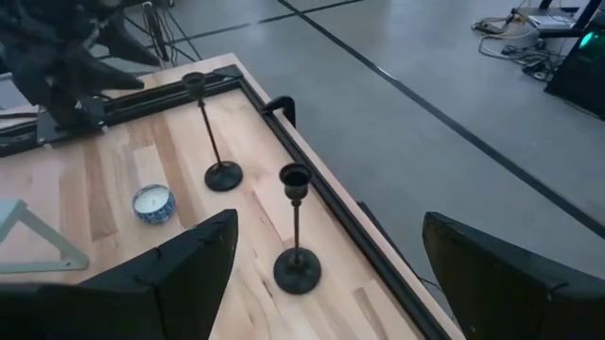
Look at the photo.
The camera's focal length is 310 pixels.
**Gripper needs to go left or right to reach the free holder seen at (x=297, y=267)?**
left

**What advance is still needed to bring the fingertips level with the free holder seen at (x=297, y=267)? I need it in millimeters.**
255 millimeters

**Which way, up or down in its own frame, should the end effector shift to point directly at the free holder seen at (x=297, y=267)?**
down

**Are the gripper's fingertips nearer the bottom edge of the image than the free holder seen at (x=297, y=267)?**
no

